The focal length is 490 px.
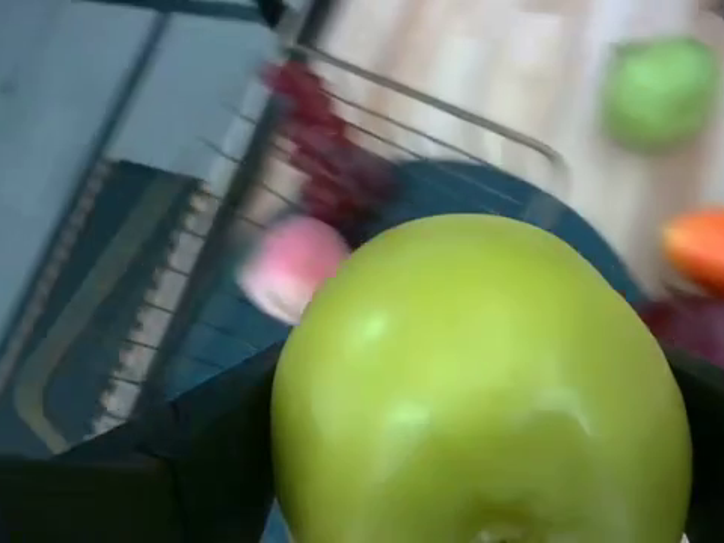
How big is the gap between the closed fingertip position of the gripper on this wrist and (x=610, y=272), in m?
0.274

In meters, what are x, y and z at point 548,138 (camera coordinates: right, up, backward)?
(0.150, 0.107, -0.380)

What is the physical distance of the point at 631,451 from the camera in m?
0.063

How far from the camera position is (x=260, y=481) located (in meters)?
0.088

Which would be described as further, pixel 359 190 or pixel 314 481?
pixel 359 190

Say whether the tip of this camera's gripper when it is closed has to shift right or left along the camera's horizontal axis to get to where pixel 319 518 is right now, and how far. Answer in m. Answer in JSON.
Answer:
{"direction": "left", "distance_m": 0.028}

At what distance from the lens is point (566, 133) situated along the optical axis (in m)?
0.375

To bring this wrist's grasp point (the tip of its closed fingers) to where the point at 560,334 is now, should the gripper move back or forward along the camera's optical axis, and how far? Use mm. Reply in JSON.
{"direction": "back", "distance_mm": 41}

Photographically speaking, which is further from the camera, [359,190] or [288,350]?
[359,190]

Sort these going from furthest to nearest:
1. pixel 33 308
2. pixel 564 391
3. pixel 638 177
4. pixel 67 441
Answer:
pixel 33 308 → pixel 67 441 → pixel 638 177 → pixel 564 391

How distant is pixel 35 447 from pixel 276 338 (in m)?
1.520

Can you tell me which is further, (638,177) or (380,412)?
(638,177)

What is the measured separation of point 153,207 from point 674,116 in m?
1.596

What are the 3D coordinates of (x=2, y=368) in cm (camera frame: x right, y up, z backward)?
(-115.3, -31.5, -168.7)

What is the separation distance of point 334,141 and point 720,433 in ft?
0.993

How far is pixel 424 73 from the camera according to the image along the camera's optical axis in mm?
439

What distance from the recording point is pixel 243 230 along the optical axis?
45.5cm

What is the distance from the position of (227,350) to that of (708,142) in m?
0.413

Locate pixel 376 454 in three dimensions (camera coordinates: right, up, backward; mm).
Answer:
(2, -25, -66)

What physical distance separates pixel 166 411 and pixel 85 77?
2.262 m

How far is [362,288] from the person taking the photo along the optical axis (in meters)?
0.078

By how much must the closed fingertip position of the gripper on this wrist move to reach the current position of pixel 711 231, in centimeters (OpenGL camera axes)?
(19.0, 4.5, -16.7)

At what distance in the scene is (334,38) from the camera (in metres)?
0.487

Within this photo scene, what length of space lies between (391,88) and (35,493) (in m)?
0.446

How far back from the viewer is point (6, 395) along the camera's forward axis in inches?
64.91

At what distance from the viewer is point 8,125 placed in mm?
2027

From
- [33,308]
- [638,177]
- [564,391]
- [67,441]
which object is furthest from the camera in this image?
[33,308]
